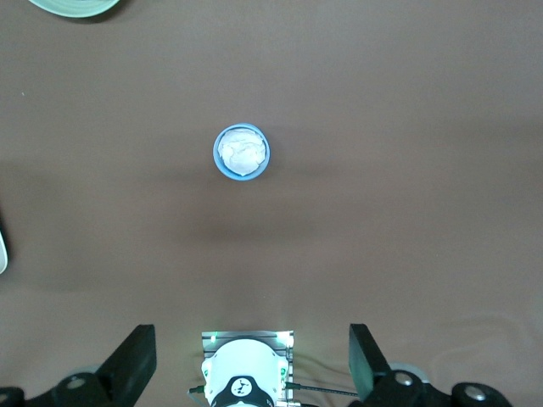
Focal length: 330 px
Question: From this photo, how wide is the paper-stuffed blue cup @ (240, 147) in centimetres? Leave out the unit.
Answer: 8.2

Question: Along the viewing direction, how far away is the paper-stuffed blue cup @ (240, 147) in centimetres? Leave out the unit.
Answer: 49.0

